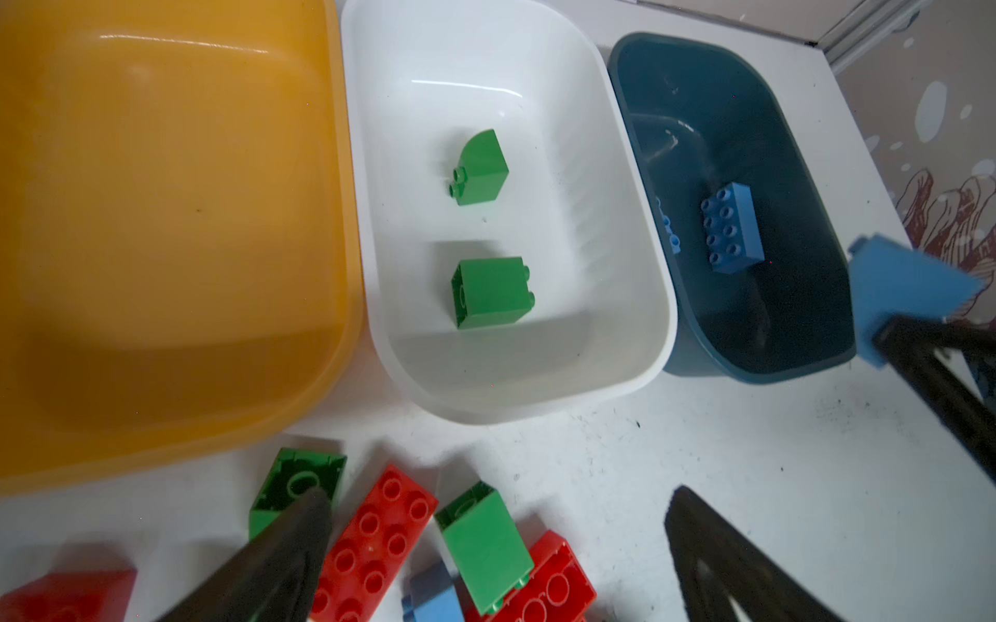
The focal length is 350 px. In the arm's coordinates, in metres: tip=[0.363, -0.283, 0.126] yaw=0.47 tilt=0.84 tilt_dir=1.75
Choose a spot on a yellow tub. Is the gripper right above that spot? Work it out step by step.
Yellow tub: pixel (181, 286)
Where the gripper would land: (431, 467)
Error right in the picture ≈ -0.135 m
Error up in the picture ≈ 0.085 m
Picture right, in the arm's axes = (cos(yaw), sin(yaw)) = (cos(0.47), sin(0.47)) = (0.892, 0.453)
Picture up, in the arm's axes = (-sin(yaw), cos(yaw)) = (-0.453, 0.892)
Move = error right * picture right + error up * picture up = -0.135 * (0.892, 0.453) + 0.085 * (-0.453, 0.892) = (-0.159, 0.015) m
New position = tip + move = (0.363, -0.283) + (-0.159, 0.015) = (0.204, -0.268) m
Distance to move = sqrt((-0.159)^2 + 0.015^2) = 0.160 m
Lined up (within 0.02 m)? 0.160 >= 0.02, so no
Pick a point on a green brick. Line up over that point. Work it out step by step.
Green brick: pixel (482, 538)
Where the gripper would land: (431, 467)
Error right in the picture ≈ 0.021 m
Error up in the picture ≈ -0.027 m
Picture right, in the arm's axes = (cos(yaw), sin(yaw)) = (cos(0.47), sin(0.47)) = (0.892, 0.453)
Picture up, in the arm's axes = (-sin(yaw), cos(yaw)) = (-0.453, 0.892)
Move = error right * picture right + error up * picture up = 0.021 * (0.892, 0.453) + (-0.027) * (-0.453, 0.892) = (0.031, -0.015) m
New position = tip + move = (0.363, -0.283) + (0.031, -0.015) = (0.394, -0.298) m
Distance to move = sqrt(0.031^2 + (-0.015)^2) = 0.034 m
Already lined up (within 0.02 m)? 0.034 >= 0.02, so no
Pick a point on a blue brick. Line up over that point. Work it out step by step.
Blue brick: pixel (728, 210)
Where the gripper would land: (431, 467)
Error right in the picture ≈ 0.232 m
Error up in the picture ≈ 0.179 m
Picture right, in the arm's axes = (cos(yaw), sin(yaw)) = (cos(0.47), sin(0.47)) = (0.892, 0.453)
Picture up, in the arm's axes = (-sin(yaw), cos(yaw)) = (-0.453, 0.892)
Move = error right * picture right + error up * picture up = 0.232 * (0.892, 0.453) + 0.179 * (-0.453, 0.892) = (0.126, 0.265) m
New position = tip + move = (0.363, -0.283) + (0.126, 0.265) = (0.489, -0.018) m
Distance to move = sqrt(0.126^2 + 0.265^2) = 0.293 m
Already lined up (within 0.02 m)? 0.293 >= 0.02, so no
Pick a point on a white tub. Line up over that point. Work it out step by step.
White tub: pixel (454, 68)
Where the gripper would land: (431, 467)
Error right in the picture ≈ 0.000 m
Error up in the picture ≈ 0.254 m
Picture right, in the arm's axes = (cos(yaw), sin(yaw)) = (cos(0.47), sin(0.47)) = (0.892, 0.453)
Picture up, in the arm's axes = (-sin(yaw), cos(yaw)) = (-0.453, 0.892)
Move = error right * picture right + error up * picture up = 0.000 * (0.892, 0.453) + 0.254 * (-0.453, 0.892) = (-0.115, 0.227) m
New position = tip + move = (0.363, -0.283) + (-0.115, 0.227) = (0.248, -0.056) m
Distance to move = sqrt((-0.115)^2 + 0.227^2) = 0.254 m
Already lined up (within 0.02 m)? 0.254 >= 0.02, so no
